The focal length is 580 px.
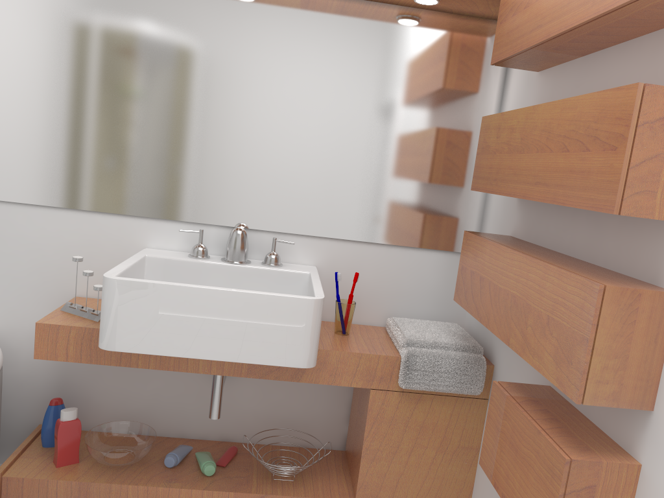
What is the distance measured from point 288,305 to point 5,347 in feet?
4.09

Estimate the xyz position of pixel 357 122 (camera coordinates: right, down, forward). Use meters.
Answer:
(0.10, -0.48, 2.17)

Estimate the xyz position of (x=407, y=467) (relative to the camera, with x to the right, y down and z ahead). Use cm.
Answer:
(27, 77, 202)

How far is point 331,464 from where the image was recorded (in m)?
2.25

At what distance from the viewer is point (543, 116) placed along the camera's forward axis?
144 cm

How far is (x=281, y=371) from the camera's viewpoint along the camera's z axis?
193cm

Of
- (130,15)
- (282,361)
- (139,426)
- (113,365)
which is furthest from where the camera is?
(139,426)

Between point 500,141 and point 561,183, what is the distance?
44 centimetres

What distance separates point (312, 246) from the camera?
223 centimetres

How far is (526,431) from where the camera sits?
52.8 inches

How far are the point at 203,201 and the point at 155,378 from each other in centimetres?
73

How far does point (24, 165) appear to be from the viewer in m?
2.10

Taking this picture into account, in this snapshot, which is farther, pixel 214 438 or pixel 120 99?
pixel 214 438

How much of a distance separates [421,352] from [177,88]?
1.28 meters

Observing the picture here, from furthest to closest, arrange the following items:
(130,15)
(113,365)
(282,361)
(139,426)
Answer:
1. (139,426)
2. (130,15)
3. (113,365)
4. (282,361)

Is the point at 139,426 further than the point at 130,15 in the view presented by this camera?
Yes

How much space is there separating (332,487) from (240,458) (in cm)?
38

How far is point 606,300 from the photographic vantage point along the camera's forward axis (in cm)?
111

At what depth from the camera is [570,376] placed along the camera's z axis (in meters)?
1.18

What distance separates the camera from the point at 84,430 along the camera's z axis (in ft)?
7.45

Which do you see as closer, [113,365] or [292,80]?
[113,365]

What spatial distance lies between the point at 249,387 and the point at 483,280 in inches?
42.4

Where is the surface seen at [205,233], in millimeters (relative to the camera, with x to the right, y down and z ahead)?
(-482, -58, 2197)
